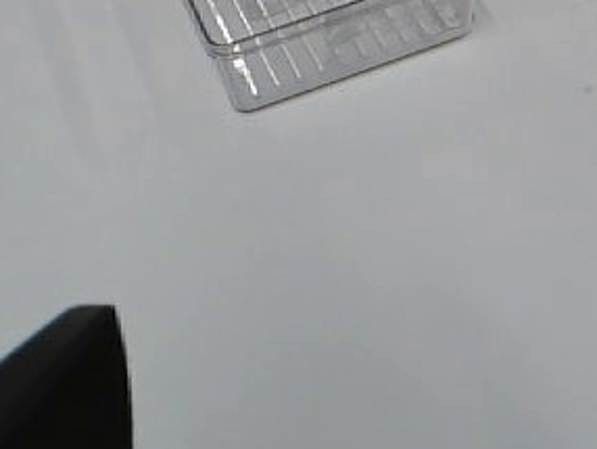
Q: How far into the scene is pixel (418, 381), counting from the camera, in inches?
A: 15.4 inches
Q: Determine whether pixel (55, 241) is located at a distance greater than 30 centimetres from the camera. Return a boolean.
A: true
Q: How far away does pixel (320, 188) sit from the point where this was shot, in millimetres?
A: 445 millimetres
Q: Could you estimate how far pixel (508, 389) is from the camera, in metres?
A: 0.384 metres
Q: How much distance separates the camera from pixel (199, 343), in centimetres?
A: 41.0 centimetres
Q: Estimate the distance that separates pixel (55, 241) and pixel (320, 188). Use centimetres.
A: 11.0 centimetres
